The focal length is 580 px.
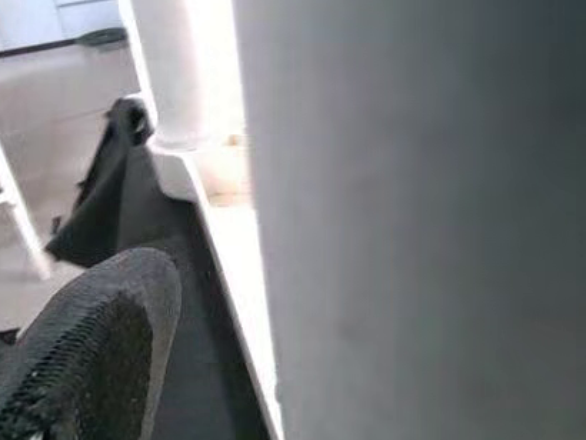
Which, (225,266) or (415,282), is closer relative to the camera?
(415,282)

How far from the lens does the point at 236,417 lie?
0.722ft

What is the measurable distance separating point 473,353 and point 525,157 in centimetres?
2.0

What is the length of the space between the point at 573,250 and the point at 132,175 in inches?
14.42

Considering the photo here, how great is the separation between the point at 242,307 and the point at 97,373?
0.16m

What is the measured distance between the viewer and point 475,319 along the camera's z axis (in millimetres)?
55

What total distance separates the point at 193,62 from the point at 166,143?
0.195 feet

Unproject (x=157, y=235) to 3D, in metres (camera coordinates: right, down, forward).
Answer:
(-0.076, 0.008, 0.332)

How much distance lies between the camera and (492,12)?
4.3cm

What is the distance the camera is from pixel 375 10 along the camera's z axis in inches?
1.80

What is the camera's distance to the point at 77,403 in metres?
0.07

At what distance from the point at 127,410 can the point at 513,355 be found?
0.157 ft

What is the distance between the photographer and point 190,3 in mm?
370

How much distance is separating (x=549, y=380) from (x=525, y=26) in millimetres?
34

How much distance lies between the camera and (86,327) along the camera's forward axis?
2.87 inches

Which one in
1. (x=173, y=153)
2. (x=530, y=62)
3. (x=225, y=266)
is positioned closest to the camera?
(x=530, y=62)

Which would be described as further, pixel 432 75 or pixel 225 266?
pixel 225 266

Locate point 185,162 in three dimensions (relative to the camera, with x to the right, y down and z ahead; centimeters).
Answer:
(-6.3, -3.5, 34.6)

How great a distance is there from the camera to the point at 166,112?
1.229 ft

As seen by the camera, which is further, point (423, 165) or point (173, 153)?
point (173, 153)

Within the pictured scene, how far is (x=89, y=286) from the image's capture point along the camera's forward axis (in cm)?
8.0

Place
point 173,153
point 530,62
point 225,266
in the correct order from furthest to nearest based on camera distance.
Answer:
point 173,153 → point 225,266 → point 530,62

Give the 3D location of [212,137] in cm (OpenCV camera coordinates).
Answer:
(-5.1, -5.3, 37.3)
